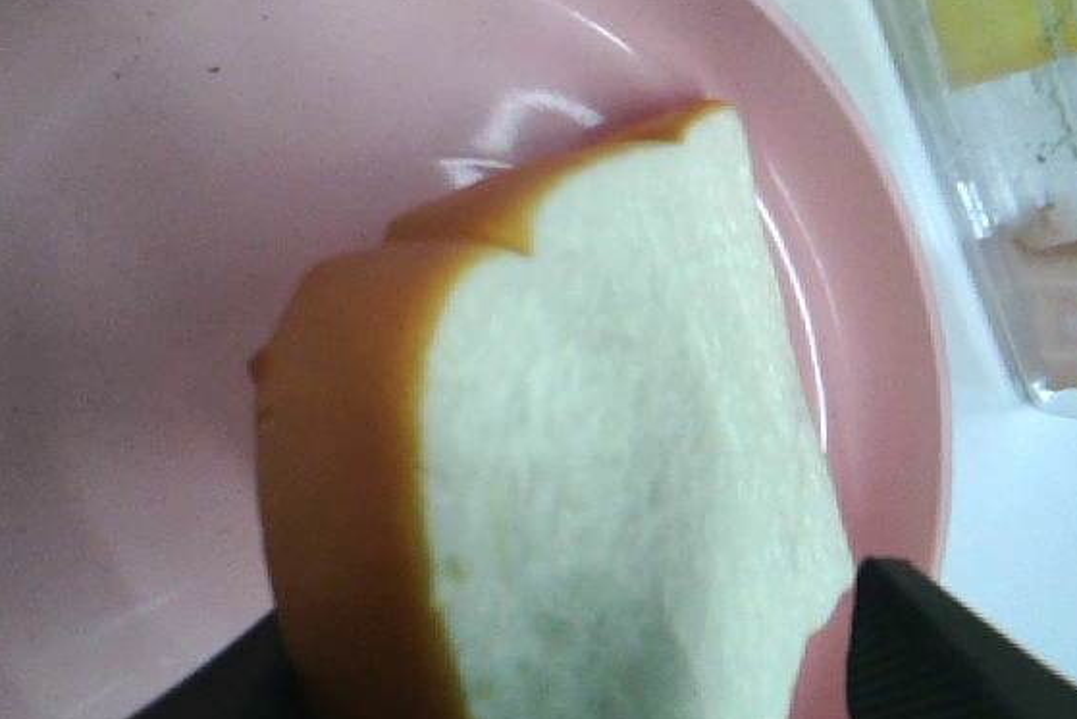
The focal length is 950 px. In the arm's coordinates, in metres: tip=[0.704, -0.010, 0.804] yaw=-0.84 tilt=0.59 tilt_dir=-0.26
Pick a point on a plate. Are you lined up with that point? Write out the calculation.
Plate: pixel (216, 124)
Where the gripper would land: (427, 529)
Offset right in the image ≈ -0.036 m
Offset up in the image ≈ 0.070 m
Image right, in the arm's axes = (cos(yaw), sin(yaw)) = (cos(-0.84), sin(-0.84)) = (0.667, -0.745)
Image up, in the arm's axes = (-sin(yaw), cos(yaw)) = (0.745, 0.667)
Move = offset right × image right + offset up × image up = -0.036 × (0.667, -0.745) + 0.070 × (0.745, 0.667) = (0.028, 0.074) m
Goal = tip + move = (0.704, -0.010) + (0.028, 0.074) = (0.732, 0.064) m
Length of the move = √(0.028² + 0.074²) = 0.079 m
Lined up (within 0.02 m)? 0.079 ≥ 0.02, so no
